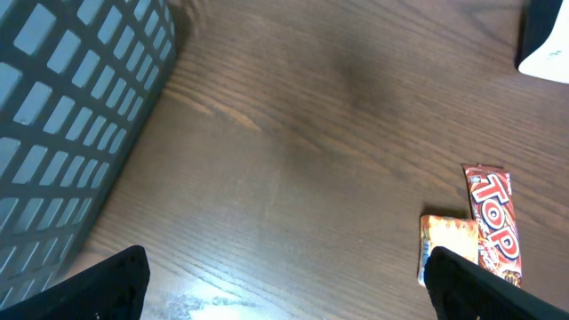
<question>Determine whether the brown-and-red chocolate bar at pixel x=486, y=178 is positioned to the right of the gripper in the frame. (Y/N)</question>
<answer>Y</answer>
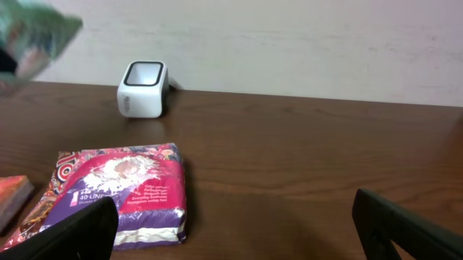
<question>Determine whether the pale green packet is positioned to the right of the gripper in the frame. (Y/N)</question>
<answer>N</answer>
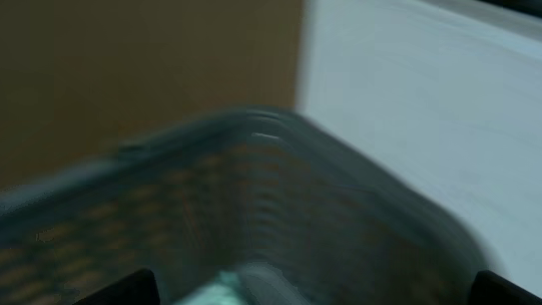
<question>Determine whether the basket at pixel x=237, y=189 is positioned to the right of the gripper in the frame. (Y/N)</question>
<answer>N</answer>
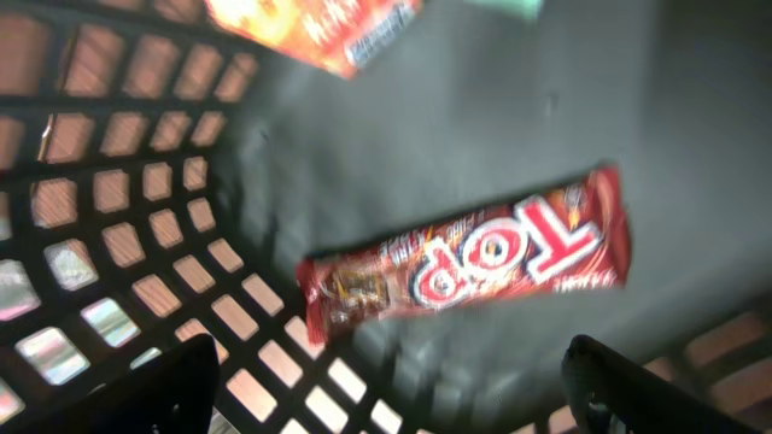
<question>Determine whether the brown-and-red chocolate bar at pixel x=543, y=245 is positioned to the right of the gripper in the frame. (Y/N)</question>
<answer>Y</answer>
